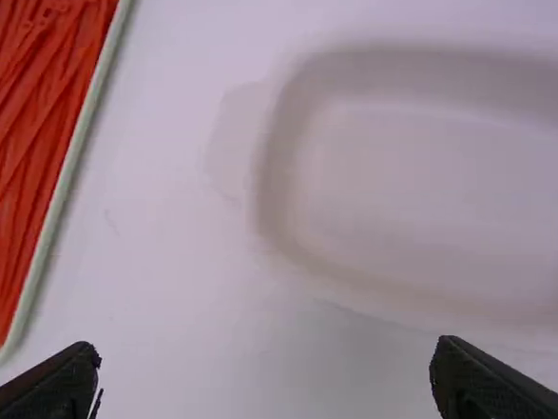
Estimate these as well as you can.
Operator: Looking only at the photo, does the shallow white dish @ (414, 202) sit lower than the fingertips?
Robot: No.
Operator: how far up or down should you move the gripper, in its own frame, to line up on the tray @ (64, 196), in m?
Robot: Down by 0.021 metres.
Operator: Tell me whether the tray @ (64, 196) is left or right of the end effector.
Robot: Left.
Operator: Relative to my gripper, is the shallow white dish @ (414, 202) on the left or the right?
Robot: Right.
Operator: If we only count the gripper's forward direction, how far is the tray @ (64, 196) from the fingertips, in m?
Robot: 0.165 metres.
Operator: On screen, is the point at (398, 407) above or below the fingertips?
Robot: Below.
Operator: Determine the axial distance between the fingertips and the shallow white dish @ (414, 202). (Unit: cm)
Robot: 12.8 centimetres.
